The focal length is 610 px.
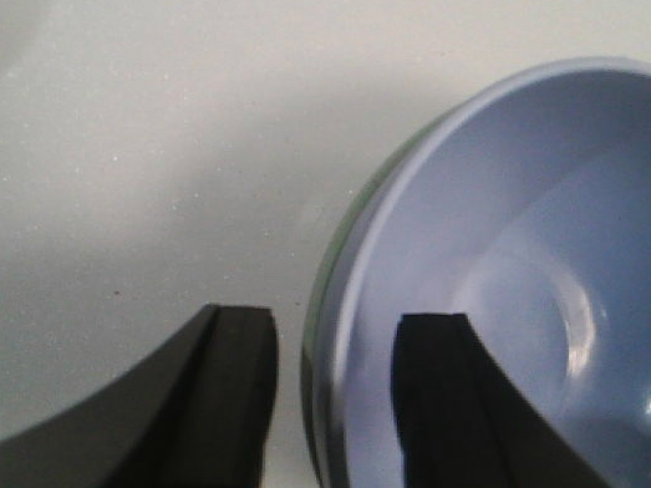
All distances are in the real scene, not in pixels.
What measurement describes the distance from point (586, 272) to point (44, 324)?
158 millimetres

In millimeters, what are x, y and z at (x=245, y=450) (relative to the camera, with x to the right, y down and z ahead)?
(-10, 27, 81)

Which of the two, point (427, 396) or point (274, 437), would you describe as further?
point (274, 437)

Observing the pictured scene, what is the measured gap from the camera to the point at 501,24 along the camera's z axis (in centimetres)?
19.6

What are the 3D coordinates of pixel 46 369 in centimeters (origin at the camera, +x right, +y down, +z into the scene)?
(-8.0, 3.6, 18.2)

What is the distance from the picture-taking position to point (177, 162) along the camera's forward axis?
0.185 meters

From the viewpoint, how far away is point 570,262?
17.8 centimetres

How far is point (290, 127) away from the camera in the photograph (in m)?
0.189

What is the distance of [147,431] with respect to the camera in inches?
2.98

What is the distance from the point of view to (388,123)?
192 millimetres

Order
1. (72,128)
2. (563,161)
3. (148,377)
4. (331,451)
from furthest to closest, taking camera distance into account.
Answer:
(72,128), (563,161), (331,451), (148,377)

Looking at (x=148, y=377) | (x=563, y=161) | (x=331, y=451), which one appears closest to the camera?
(x=148, y=377)

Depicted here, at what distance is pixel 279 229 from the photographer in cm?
18.9

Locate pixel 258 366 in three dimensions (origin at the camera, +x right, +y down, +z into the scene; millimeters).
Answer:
(-10, 19, 96)

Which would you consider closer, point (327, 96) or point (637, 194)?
point (637, 194)

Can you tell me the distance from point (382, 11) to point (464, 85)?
35mm

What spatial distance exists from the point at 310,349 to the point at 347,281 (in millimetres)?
80

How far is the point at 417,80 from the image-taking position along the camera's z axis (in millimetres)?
193

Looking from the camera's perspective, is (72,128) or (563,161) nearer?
(563,161)

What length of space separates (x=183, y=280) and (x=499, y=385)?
0.384 ft

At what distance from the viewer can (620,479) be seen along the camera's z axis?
0.554 ft

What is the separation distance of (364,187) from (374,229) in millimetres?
70

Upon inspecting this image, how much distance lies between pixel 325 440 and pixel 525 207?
9.5cm
